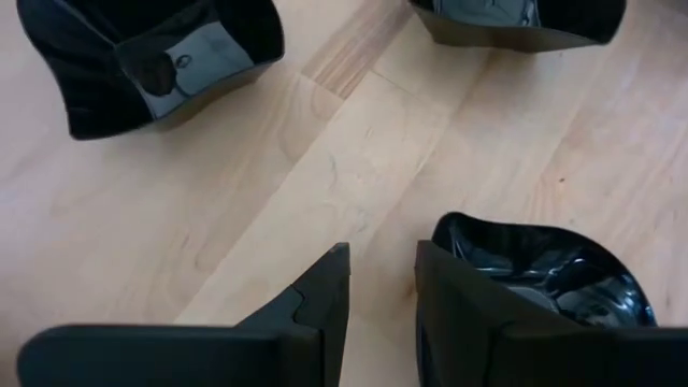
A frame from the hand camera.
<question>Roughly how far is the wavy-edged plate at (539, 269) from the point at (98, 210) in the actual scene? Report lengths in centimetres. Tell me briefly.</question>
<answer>Straight line: 18.4 cm.</answer>
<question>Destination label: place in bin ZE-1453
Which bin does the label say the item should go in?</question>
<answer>The label says it should go in bin ZE-1453.</answer>
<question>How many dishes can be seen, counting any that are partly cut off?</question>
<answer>Three dishes</answer>
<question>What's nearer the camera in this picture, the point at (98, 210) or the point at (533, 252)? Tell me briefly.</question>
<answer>That would be the point at (533, 252).</answer>
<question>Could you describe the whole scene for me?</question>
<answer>Glossy black dishes with curved rims sit spread out on a pale wooden surface, some of them cut off by the edges of the photo. The two dark fingers of a gripper reach in from the bottom, with one partly covering the dish at the lower right.</answer>
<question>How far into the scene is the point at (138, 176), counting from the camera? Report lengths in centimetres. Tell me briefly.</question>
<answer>The depth is 15.5 cm.</answer>
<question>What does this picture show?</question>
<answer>It shows a dark two-fingered gripper above a light wooden surface with shiny black dishes on it.</answer>
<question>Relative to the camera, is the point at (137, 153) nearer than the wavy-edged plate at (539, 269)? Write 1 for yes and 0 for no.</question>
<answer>0</answer>
